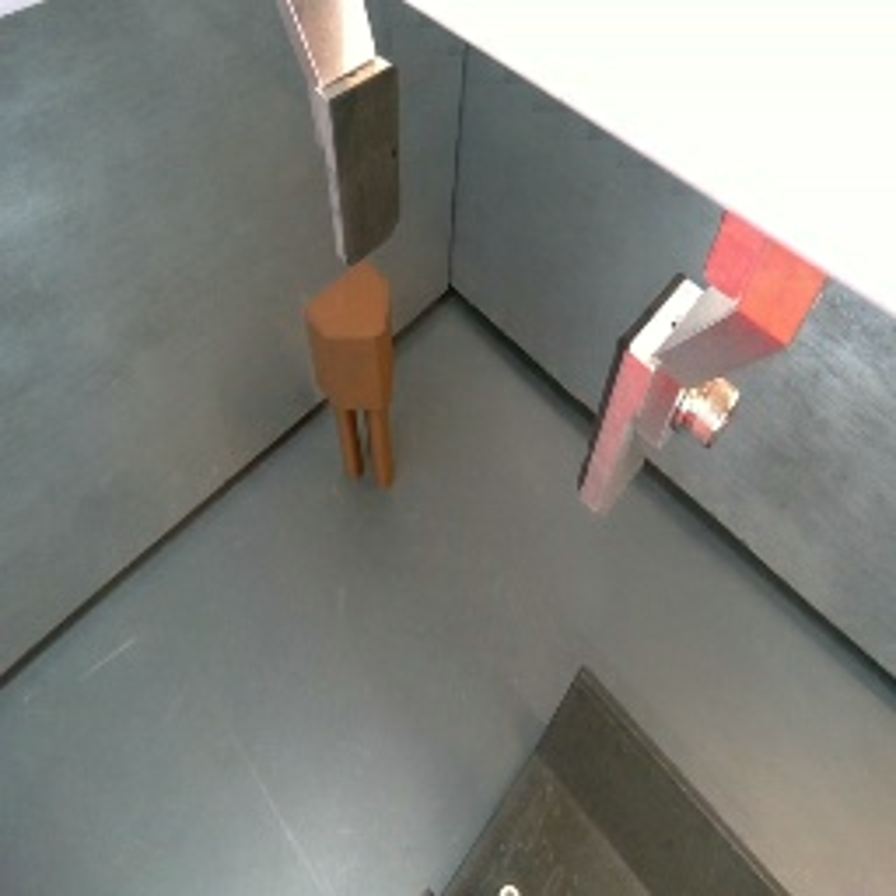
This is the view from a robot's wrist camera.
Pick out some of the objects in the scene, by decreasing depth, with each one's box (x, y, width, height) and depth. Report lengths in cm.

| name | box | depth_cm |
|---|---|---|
| orange wooden block | [304, 262, 92, 224] | 26.0 |
| orange wooden block | [707, 214, 119, 136] | 8.3 |

